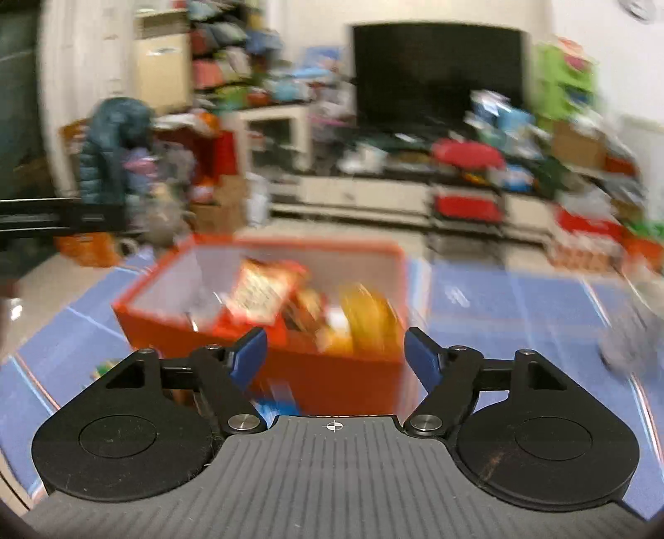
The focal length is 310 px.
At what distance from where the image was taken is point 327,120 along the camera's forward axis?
1.592 metres

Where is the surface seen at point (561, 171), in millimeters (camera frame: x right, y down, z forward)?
(1022, -407, 1111)

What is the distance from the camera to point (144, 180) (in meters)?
1.260

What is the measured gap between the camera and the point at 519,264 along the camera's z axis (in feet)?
4.184

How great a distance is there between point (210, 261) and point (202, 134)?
1548 mm

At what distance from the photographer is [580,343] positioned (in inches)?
12.43

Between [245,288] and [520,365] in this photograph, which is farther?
[245,288]

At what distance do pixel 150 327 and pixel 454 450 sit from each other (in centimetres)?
28.4

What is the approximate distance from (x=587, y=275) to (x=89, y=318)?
5.944ft

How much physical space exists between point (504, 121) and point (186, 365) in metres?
1.644

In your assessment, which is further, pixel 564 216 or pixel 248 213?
pixel 248 213

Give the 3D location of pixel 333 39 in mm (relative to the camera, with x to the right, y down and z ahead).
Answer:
(-39, -1572, 1791)

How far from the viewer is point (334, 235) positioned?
161.7 centimetres

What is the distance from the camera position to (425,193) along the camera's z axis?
4.766 feet

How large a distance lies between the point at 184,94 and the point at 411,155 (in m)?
1.837

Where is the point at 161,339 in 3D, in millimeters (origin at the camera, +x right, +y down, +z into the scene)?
(-168, 75, 252)

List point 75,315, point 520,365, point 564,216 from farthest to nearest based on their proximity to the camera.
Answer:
1. point 564,216
2. point 75,315
3. point 520,365

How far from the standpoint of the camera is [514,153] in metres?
1.272

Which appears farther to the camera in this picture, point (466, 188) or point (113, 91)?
point (113, 91)

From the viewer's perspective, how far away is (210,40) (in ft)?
5.721

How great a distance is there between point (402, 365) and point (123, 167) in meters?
1.549

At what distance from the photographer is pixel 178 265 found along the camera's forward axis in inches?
14.66

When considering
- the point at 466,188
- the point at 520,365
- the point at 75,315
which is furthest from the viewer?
the point at 466,188
